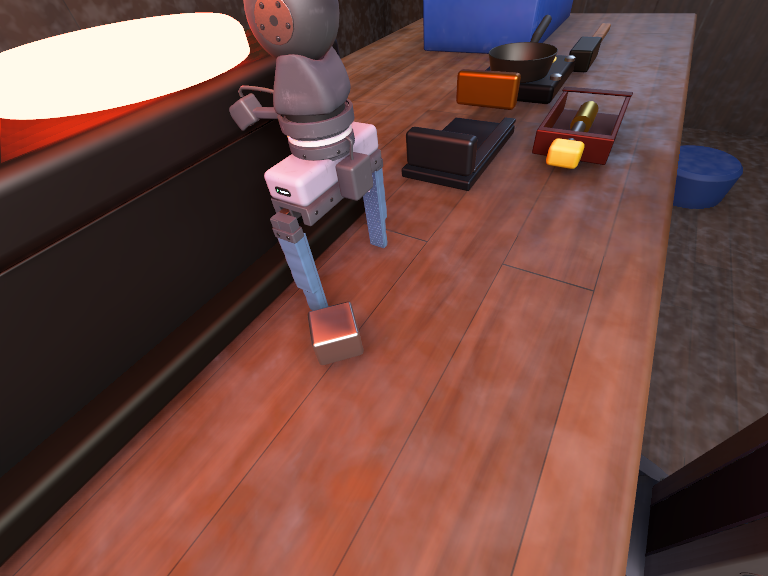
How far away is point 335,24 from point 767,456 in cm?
81.8

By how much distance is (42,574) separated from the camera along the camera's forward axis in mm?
279

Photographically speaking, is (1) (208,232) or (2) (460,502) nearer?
(2) (460,502)

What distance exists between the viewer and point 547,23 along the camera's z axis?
0.883 m

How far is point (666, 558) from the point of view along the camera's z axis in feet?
2.305

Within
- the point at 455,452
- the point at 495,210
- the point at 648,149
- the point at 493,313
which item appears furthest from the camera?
the point at 648,149

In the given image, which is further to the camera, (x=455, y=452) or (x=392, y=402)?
(x=392, y=402)

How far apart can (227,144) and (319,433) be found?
306mm

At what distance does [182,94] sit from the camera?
31.7 centimetres

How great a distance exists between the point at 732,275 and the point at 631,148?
1.350 meters

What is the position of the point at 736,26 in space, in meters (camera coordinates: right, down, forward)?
(1.990, -1.477, 2.008)

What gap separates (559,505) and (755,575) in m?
0.539

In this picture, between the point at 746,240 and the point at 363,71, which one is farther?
the point at 746,240

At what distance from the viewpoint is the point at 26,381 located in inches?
11.36

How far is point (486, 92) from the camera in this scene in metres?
0.685

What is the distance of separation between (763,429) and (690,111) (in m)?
2.660

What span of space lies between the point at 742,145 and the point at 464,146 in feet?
8.959

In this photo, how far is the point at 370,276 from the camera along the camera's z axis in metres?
0.476

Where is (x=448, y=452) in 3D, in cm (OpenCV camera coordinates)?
(5.7, 14.5, 31.3)

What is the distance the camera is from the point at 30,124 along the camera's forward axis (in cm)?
29.1

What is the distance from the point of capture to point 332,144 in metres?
0.325

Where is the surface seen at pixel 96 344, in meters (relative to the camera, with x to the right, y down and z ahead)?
(-0.263, 0.052, 0.325)

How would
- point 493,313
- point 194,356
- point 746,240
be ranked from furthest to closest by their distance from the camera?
1. point 746,240
2. point 493,313
3. point 194,356
